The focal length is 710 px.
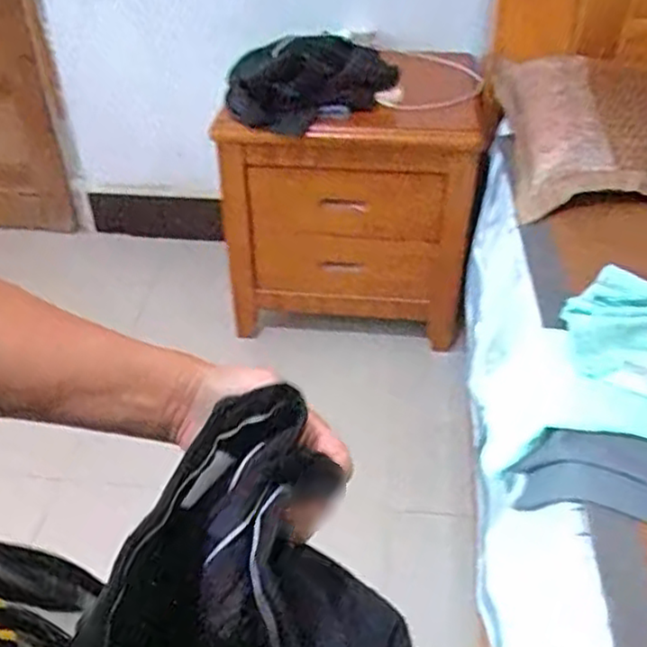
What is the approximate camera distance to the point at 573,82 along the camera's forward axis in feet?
3.632

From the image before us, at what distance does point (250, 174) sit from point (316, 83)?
209 mm

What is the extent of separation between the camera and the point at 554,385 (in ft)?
2.587

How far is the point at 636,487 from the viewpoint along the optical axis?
664 mm

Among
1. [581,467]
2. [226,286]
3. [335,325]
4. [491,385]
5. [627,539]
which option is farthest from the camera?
[226,286]

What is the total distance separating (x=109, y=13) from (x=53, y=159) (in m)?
0.423

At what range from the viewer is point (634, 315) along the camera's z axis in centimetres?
83.1

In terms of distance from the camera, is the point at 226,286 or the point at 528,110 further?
the point at 226,286

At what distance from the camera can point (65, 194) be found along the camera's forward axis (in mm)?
1967

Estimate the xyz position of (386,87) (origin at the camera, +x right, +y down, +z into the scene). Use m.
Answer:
(0.116, -0.441, 1.357)

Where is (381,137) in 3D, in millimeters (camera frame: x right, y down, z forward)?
(105, -339, 1321)

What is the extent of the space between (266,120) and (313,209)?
197 millimetres

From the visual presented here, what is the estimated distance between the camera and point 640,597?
583 mm

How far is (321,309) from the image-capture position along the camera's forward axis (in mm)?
1622

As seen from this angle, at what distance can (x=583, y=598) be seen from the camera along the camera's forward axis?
107.0cm

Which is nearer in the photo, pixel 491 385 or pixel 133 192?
pixel 491 385

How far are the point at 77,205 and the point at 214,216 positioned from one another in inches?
16.94

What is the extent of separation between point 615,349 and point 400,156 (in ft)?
2.139

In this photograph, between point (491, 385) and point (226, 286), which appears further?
point (226, 286)

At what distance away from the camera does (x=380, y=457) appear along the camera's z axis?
142.4 cm

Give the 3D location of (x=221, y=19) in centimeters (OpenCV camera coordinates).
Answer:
(-23.9, -70.5, 167.6)

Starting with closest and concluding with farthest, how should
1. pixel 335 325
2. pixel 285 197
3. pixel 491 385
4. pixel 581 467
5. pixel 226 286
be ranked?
pixel 581 467, pixel 491 385, pixel 285 197, pixel 335 325, pixel 226 286

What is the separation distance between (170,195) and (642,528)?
1521 millimetres
